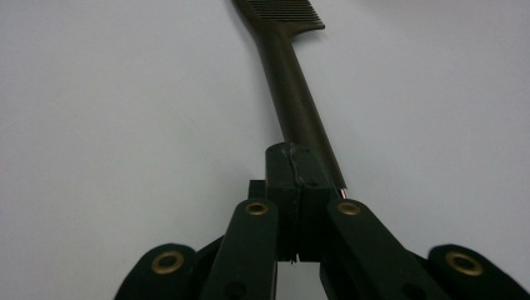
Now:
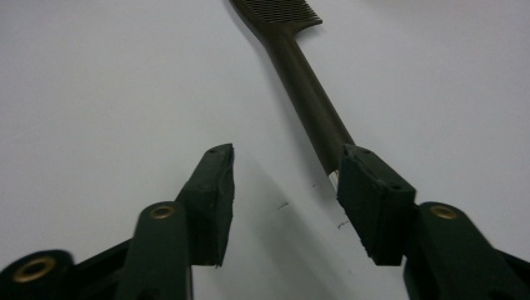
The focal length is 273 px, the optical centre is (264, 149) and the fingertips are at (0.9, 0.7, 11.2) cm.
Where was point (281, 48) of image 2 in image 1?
[273, 49]
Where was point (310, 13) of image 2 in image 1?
[313, 16]
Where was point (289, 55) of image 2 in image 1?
[280, 57]
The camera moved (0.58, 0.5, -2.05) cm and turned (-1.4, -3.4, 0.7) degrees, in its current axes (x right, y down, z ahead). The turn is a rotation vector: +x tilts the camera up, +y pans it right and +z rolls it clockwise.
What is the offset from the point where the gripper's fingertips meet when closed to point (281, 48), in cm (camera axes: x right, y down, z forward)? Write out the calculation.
Same point in image 1: (273, 49)
Lens distortion: small
Corrected for the turn = (273, 49) rotated by (1.4, 3.4, -0.7) degrees = (288, 41)
Disparity in x = 288 - 281 = 7 px, too small to triangulate
Depth by eye ≈ 16.4 cm
Right of the camera = (x - centre x) × depth / focal length = (281 - 264) × 16.4 / 273 = 1.0 cm
Down from the camera = (y - centre y) × depth / focal length = (48 - 149) × 16.4 / 273 = -6.1 cm
From the fingertips = (right, down, depth) - fingertips = (1.0, -6.1, 16.4) - (0.9, 0.7, 11.2) = (0.1, -6.8, 5.2) cm
If I closed now, would that point be between the fingertips? no
